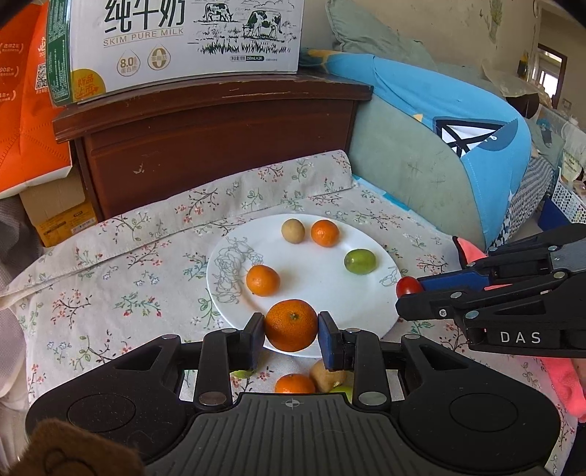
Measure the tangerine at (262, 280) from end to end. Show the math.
Physical span ≈ 3.1 cm
Opposite edges: (245, 280), (279, 280)
Apparent span = 279 − 245 = 34 px
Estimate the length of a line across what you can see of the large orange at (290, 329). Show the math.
Physical span ≈ 2.9 cm
Opposite edges: (290, 299), (290, 352)
Apparent span = 352 − 299 = 53 px
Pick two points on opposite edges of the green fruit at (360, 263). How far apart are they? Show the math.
Physical span ≈ 2.7 cm
Opposite edges: (360, 249), (360, 274)
Apparent span = 274 − 249 = 25 px
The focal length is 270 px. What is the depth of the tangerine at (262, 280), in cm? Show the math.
Distance from the camera = focal length × physical span ÷ apparent span = 270 × 3.1 ÷ 34 = 24.6 cm
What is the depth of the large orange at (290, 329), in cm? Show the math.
Distance from the camera = focal length × physical span ÷ apparent span = 270 × 2.9 ÷ 53 = 14.8 cm
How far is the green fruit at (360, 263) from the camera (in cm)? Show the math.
Distance from the camera = focal length × physical span ÷ apparent span = 270 × 2.7 ÷ 25 = 29.2 cm
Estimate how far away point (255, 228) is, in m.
0.325
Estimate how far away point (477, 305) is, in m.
0.116
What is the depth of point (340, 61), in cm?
44.3
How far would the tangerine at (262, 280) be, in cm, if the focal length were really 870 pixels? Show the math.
Distance from the camera = focal length × physical span ÷ apparent span = 870 × 3.1 ÷ 34 = 79.3 cm
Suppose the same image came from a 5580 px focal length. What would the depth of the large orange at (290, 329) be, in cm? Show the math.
Distance from the camera = focal length × physical span ÷ apparent span = 5580 × 2.9 ÷ 53 = 305.3 cm
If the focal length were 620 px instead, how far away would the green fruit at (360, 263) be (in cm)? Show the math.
Distance from the camera = focal length × physical span ÷ apparent span = 620 × 2.7 ÷ 25 = 67.0 cm
